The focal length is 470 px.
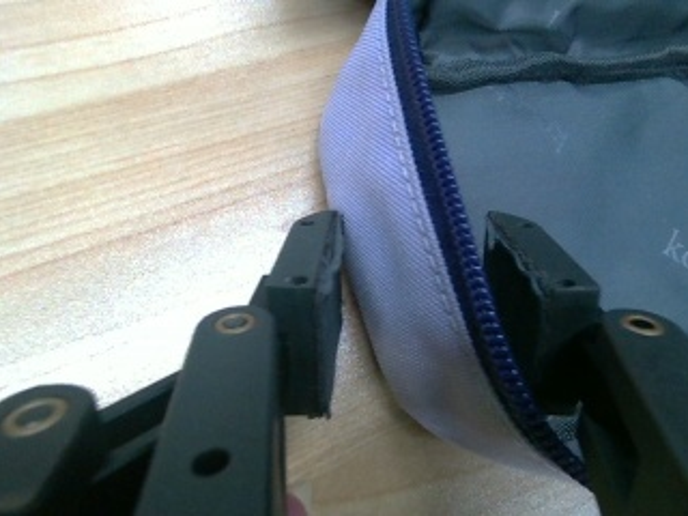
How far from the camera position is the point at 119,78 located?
120 millimetres

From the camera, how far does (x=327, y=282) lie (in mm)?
77

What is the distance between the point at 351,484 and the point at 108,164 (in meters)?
0.09

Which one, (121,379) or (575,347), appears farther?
(121,379)

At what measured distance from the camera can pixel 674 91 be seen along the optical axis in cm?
14.3

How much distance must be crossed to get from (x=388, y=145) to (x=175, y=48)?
3.13 inches

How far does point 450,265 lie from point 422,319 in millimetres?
12

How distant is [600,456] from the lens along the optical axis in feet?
0.20

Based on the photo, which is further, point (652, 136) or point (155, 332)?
point (652, 136)

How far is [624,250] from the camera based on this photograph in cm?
11.1

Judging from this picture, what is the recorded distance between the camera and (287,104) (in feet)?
0.41

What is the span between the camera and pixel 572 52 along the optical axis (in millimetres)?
137

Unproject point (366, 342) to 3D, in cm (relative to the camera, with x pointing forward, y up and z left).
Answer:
(10.8, -2.0, -0.5)

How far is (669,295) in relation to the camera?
0.358 feet

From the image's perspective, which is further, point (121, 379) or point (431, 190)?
point (121, 379)

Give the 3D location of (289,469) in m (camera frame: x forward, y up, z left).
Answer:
(0.097, -0.044, 0.011)

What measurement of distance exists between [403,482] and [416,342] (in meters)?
0.04

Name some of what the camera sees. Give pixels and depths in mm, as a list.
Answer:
- blue zipper [441,216]: 66 mm
